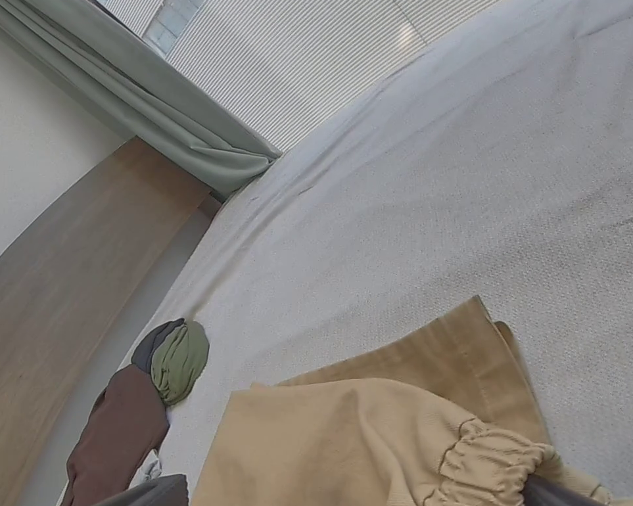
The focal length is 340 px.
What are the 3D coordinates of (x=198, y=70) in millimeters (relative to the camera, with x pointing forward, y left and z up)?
(1223, 453, 704)

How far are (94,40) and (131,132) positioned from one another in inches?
14.81

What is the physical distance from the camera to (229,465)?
178 mm

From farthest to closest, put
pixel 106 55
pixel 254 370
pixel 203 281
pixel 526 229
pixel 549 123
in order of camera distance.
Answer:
1. pixel 106 55
2. pixel 203 281
3. pixel 254 370
4. pixel 549 123
5. pixel 526 229

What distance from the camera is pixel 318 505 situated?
0.390ft

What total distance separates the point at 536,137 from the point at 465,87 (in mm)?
232

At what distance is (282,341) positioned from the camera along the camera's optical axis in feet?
0.999

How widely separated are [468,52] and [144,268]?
1.080 metres

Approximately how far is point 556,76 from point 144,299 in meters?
1.144

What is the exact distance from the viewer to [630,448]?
0.074 m

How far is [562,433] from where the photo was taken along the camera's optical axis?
9.7cm

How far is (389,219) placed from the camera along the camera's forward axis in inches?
12.35

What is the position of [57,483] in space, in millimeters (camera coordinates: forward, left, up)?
(614, 672, -542)

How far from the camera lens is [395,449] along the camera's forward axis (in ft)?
0.336

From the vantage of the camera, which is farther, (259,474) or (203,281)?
(203,281)

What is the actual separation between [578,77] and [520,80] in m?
0.081

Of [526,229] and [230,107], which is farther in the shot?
[230,107]

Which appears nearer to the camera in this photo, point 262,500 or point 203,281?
point 262,500

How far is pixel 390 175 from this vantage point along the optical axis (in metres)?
0.384

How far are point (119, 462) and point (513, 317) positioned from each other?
471 mm

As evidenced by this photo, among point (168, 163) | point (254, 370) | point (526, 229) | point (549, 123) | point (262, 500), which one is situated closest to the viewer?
point (262, 500)

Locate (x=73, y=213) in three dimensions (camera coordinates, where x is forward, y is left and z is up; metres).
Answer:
(0.989, 0.787, 0.152)

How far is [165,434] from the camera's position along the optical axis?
37.6 centimetres
